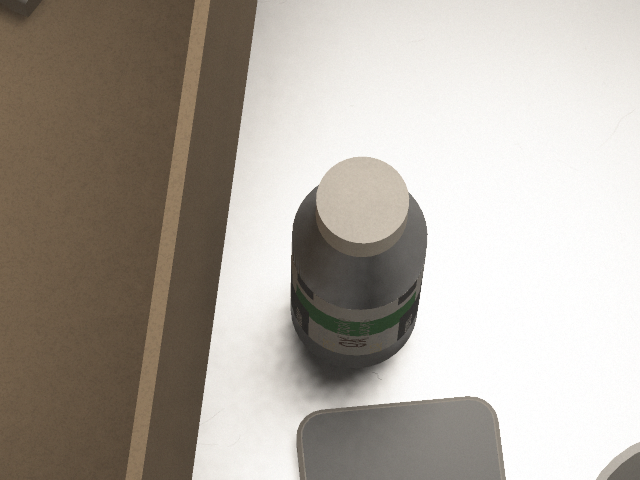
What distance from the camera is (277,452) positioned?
3.421ft

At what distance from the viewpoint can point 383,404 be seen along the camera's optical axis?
104.2 centimetres

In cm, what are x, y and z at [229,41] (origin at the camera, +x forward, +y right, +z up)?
(96.8, -2.9, 6.4)

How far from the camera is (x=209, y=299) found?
1021 mm

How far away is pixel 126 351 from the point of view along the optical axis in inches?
41.40

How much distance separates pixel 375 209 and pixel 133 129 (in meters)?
0.151

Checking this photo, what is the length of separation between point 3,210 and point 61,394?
73 mm

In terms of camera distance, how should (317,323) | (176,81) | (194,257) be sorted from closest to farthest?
(194,257) → (317,323) → (176,81)

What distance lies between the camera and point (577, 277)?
1067 mm

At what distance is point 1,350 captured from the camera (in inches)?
41.37

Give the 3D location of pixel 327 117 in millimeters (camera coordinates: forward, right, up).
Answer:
(1087, 3, 45)

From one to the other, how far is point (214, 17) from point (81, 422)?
0.688 ft

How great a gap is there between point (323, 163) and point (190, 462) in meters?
0.129

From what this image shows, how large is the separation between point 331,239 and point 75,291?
0.436 feet

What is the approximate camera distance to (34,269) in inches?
41.79

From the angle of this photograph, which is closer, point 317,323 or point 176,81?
point 317,323

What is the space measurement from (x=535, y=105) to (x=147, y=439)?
0.319 meters

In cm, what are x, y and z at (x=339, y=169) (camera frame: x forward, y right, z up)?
(96.4, 0.6, 2.3)

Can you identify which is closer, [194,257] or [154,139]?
[194,257]

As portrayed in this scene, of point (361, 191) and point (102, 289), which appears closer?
point (361, 191)

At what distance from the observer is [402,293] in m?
0.994

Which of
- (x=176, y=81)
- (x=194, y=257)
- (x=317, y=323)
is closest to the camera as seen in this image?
(x=194, y=257)

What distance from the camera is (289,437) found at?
1.045m
